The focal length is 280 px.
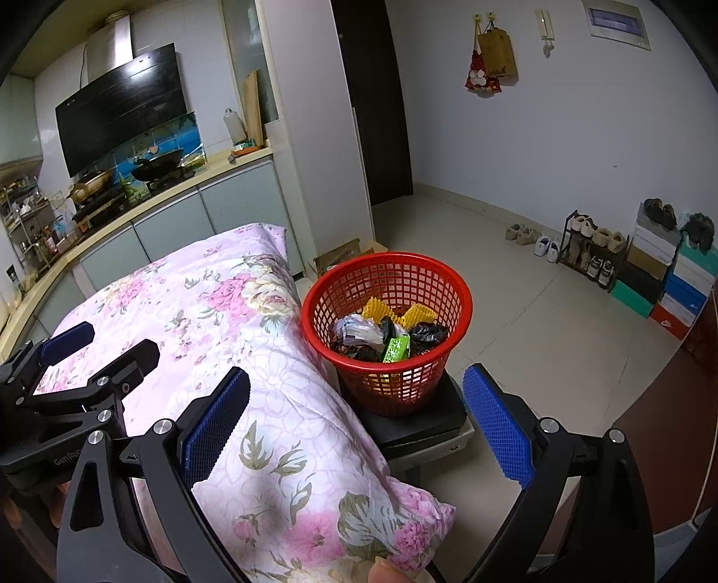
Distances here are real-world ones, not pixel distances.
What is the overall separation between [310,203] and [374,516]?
1.140 meters

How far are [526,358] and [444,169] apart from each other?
1759 mm

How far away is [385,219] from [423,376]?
1.915m

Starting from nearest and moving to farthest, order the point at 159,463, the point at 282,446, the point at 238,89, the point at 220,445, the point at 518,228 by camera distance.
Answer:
1. the point at 159,463
2. the point at 220,445
3. the point at 282,446
4. the point at 238,89
5. the point at 518,228

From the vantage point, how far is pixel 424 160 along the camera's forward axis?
222.2 cm

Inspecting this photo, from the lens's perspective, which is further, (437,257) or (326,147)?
(437,257)

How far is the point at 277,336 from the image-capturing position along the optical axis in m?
0.280

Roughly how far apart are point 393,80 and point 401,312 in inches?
91.00

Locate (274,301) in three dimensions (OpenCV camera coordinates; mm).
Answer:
(-103, 9, 338)

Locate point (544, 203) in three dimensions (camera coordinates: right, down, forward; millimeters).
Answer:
(1257, -607, 1470)

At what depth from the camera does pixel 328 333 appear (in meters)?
0.383

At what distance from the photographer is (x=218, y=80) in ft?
3.881

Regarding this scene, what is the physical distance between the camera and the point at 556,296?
3.756 ft

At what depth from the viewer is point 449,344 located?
0.865 feet

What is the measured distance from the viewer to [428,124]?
193.8 centimetres

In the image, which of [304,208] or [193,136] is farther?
[193,136]

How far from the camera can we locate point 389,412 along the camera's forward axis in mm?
382

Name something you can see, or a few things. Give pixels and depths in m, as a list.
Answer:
- dark low stand (430, 422): 0.383 m
- red basket (444, 287): 0.371 m
- trash (385, 337): 0.362 m
